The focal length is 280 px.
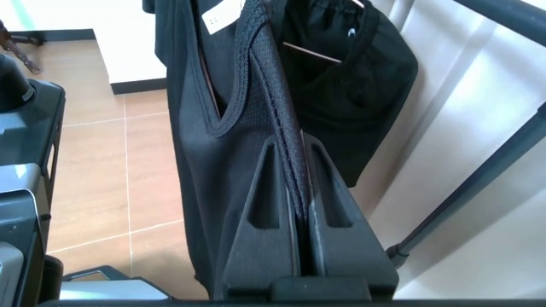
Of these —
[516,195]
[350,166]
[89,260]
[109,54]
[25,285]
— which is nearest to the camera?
[25,285]

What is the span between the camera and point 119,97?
184.6 cm

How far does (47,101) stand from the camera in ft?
1.652

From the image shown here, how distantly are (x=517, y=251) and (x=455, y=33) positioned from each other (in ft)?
1.377

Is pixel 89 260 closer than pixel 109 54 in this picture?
Yes

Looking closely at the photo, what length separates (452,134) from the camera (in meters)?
0.533

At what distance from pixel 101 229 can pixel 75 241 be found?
10.7cm

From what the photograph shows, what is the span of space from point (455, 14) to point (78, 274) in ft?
4.071

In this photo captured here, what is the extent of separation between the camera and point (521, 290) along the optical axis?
524 millimetres

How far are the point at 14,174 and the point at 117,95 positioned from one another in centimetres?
165.8

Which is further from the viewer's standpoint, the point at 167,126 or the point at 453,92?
the point at 167,126

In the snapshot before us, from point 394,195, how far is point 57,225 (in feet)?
4.539

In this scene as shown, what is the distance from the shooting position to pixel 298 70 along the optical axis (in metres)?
0.600

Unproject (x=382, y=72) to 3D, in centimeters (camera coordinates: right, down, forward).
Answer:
(21.7, -16.0, 53.3)

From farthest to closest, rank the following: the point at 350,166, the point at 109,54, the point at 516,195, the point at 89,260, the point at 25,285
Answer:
1. the point at 109,54
2. the point at 89,260
3. the point at 350,166
4. the point at 516,195
5. the point at 25,285

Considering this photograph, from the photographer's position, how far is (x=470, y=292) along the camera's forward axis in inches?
24.61

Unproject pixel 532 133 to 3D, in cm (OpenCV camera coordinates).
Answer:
(25.9, -2.1, 26.9)

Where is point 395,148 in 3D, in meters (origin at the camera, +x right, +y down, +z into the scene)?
(0.321, -0.015, 0.708)

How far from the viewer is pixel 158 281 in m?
1.137

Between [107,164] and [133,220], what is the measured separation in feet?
1.291

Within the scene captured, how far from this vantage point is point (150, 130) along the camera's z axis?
5.548 feet

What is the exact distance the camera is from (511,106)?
1.455 ft

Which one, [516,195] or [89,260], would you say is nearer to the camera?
[516,195]
